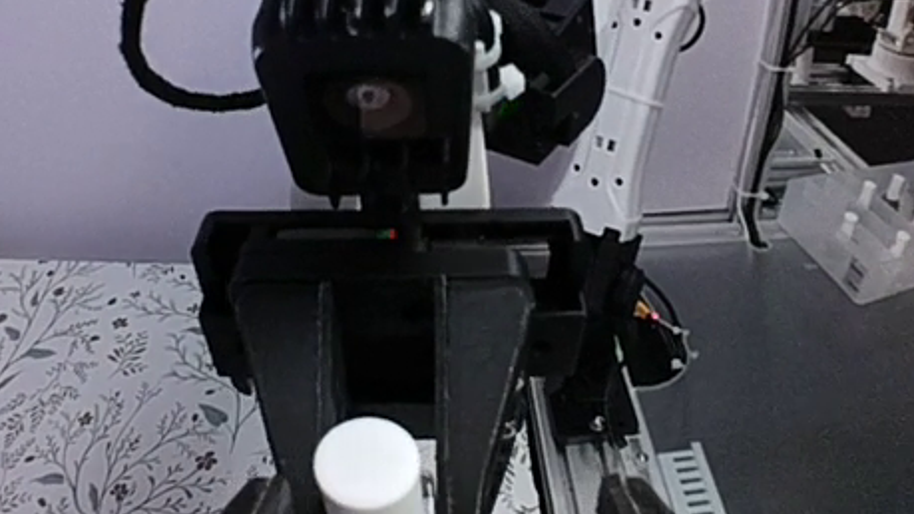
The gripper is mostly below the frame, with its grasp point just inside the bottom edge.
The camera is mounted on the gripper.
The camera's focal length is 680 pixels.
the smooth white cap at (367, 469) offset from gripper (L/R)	Left 11 mm.
